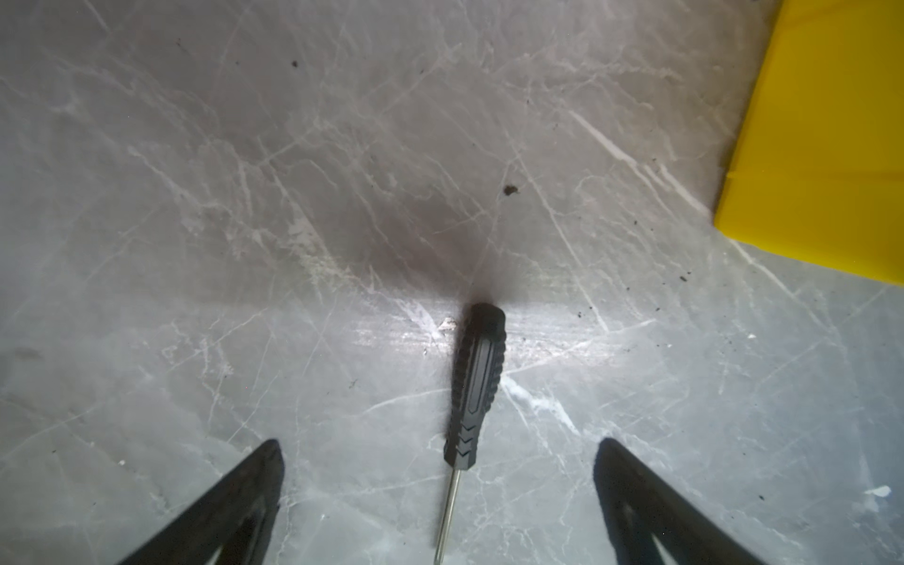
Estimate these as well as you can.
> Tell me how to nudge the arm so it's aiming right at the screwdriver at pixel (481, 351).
For a straight-on approach to the screwdriver at pixel (481, 351), shift the end effector 1.4cm to the right and 0.6cm up.
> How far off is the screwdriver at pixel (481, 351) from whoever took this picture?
The z-distance from the camera to the screwdriver at pixel (481, 351) is 12.7cm.
